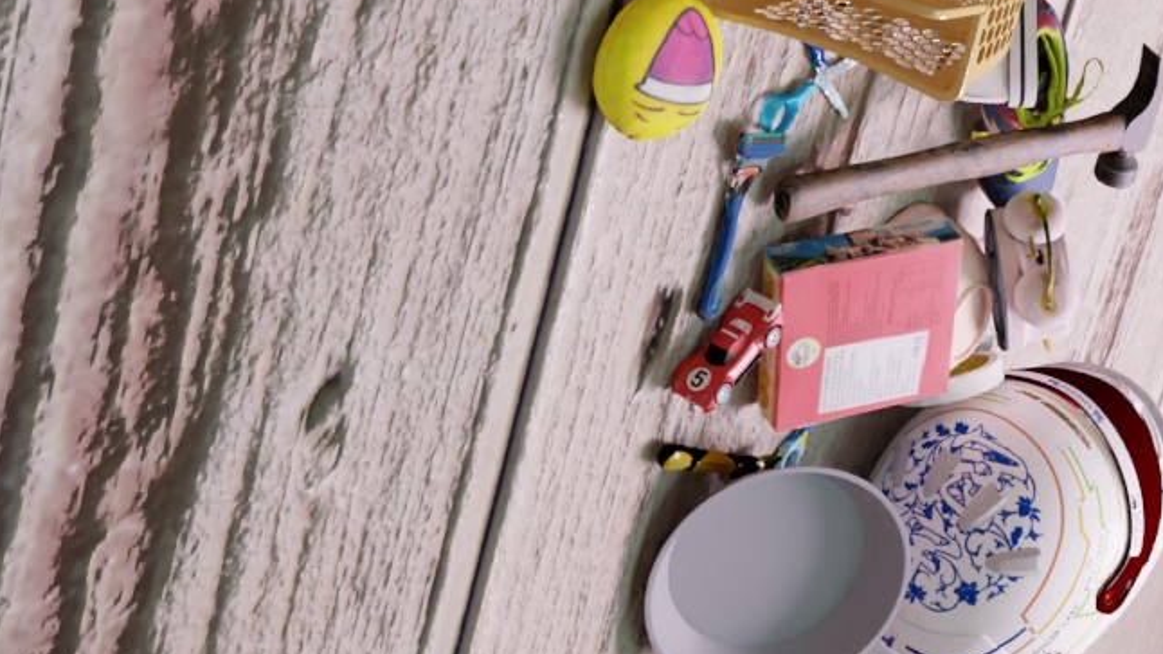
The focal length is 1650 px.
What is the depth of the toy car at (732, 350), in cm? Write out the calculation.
Edges: (773, 299), (687, 401)
Actual span ~ 9.1 cm
Apparent span = sqrt((773 - 687)**2 + (401 - 299)**2) = 133 px
Depth = focal length * actual span / apparent span = 1650 * 9.1 / 133 = 112.9 cm
